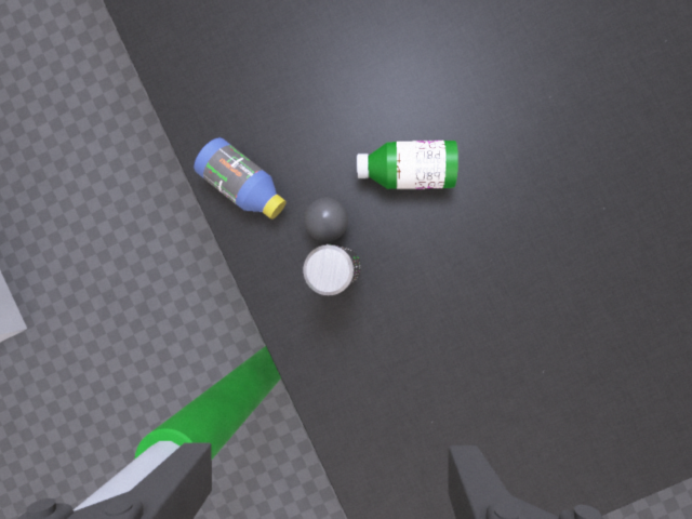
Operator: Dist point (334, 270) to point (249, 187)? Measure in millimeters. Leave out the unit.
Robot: 171
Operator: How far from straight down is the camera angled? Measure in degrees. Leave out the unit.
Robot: 6
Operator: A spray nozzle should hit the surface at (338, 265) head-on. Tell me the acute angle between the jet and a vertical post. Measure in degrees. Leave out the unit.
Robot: 0
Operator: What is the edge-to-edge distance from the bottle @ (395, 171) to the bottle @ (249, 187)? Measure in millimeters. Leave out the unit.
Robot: 99
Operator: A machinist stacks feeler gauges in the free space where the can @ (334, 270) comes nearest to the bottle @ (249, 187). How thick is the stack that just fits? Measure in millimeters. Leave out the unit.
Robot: 82
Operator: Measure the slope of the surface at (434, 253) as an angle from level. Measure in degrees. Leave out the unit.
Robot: 0
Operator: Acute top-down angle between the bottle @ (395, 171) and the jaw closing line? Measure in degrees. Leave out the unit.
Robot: 1
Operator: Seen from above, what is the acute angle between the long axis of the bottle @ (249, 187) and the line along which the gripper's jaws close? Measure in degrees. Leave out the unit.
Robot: 38
